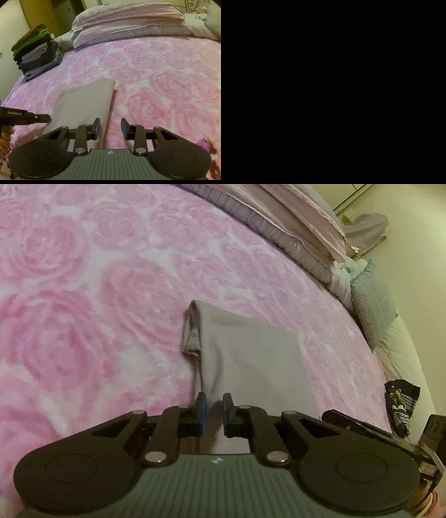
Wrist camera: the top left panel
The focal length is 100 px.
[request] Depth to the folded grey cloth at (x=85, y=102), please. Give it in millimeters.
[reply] Approx. 238mm.
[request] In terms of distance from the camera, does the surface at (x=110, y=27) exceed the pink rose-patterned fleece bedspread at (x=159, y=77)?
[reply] Yep.
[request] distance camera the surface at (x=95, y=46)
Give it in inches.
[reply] Approx. 23.4in.
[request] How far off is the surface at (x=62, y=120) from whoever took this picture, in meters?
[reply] Approx. 0.202m.
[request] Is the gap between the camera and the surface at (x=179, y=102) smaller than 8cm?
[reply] Nope.
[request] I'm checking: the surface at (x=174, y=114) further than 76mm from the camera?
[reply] Yep.
